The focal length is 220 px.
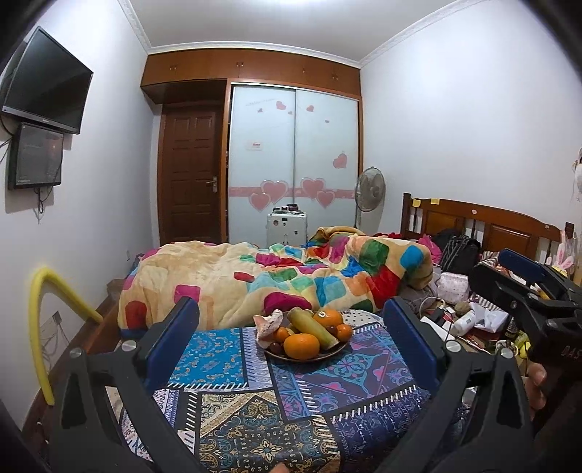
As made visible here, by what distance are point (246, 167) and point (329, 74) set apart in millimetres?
1495

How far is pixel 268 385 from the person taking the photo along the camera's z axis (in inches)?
12.06

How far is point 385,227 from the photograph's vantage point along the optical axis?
2099 mm

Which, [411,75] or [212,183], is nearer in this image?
[411,75]

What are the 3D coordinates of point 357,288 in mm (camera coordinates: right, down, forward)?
(242, 197, 782)

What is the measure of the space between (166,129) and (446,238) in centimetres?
317.8

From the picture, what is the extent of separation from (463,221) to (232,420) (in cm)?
160.0

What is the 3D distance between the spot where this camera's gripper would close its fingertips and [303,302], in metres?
0.581

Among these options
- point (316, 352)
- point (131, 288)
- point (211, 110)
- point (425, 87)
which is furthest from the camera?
point (211, 110)

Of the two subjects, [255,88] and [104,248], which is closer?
[104,248]

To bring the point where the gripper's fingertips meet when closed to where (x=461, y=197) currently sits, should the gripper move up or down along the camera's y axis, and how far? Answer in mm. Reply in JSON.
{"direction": "up", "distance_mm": 287}

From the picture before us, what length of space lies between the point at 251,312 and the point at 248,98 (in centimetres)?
217.7

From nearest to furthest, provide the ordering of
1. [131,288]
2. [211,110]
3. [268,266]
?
[131,288]
[268,266]
[211,110]

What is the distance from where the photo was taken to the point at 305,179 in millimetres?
2308

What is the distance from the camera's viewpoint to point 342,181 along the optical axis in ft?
7.892

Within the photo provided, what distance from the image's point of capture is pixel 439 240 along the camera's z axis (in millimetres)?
1253

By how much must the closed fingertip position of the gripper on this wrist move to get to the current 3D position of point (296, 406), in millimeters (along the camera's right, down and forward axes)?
(7, 221, 129)

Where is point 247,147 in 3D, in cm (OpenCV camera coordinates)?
(-44.6, -88.1, 211.8)

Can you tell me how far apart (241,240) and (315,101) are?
1726 millimetres

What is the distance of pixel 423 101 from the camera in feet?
4.509

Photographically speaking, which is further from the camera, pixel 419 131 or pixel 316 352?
pixel 419 131

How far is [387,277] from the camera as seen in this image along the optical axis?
31.28 inches

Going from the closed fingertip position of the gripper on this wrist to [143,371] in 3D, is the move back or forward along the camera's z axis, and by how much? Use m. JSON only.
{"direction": "back", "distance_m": 0.072}

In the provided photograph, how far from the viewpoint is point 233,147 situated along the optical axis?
2.084m

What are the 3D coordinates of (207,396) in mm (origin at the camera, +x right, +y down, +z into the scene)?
(-134, 256, 268)

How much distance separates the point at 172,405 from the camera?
23.0 cm

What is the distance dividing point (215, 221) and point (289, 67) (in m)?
2.058
